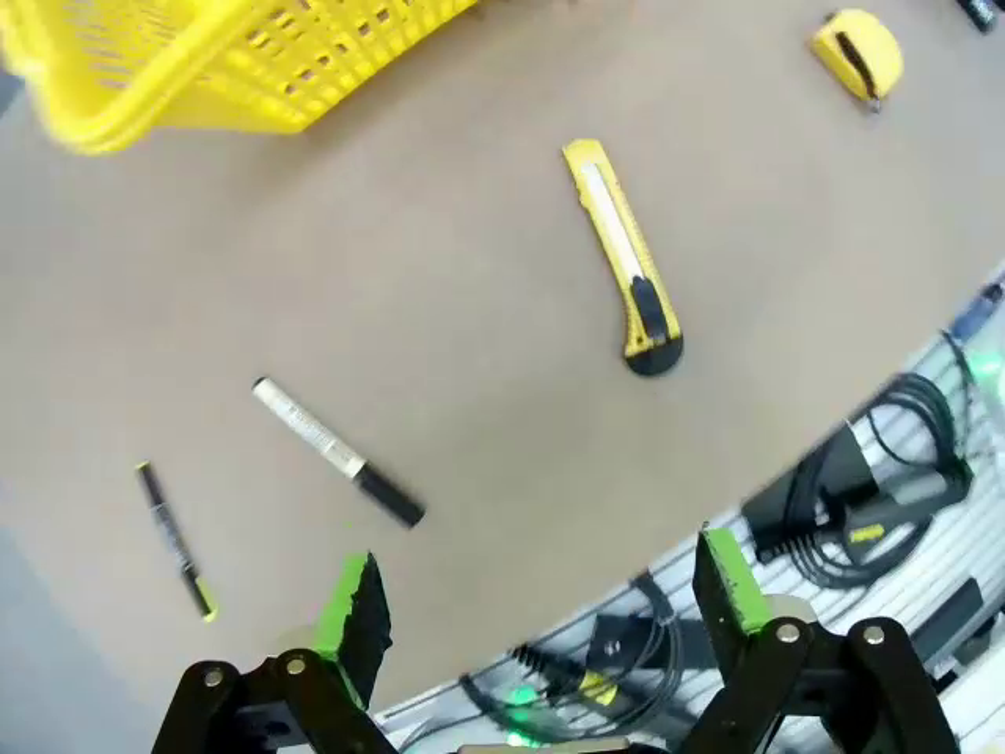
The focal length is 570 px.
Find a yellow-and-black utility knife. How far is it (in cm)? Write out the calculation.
Pixel: (654, 338)
Edge pixels: (592, 140), (661, 373)
Span in pixels = √((661 - 592)² + (373 - 140)²) = 243 px
Actual span ≈ 14.4 cm
Depth = focal length · actual span / span in pixels = 570 · 14.4 / 243 = 33.8 cm
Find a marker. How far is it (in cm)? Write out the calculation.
Pixel: (368, 478)
Edge pixels: (256, 382), (418, 520)
Span in pixels = √((418 - 256)² + (520 - 382)²) = 213 px
Actual span ≈ 13.8 cm
Depth = focal length · actual span / span in pixels = 570 · 13.8 / 213 = 36.9 cm
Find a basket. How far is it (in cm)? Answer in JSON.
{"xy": [113, 69], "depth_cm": 18.0}
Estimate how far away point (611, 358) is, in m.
0.337
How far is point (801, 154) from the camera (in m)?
0.310
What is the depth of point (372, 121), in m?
0.318
